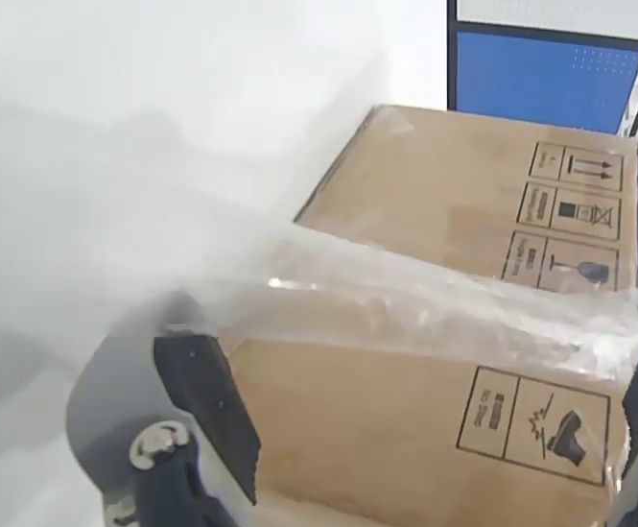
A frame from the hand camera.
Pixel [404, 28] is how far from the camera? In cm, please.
33.3cm

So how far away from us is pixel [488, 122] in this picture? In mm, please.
266mm

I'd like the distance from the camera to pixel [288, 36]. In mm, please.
211mm

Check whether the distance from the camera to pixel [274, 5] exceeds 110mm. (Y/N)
Y

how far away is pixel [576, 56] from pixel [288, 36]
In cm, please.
249.4cm

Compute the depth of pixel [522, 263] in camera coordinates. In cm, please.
19.1cm

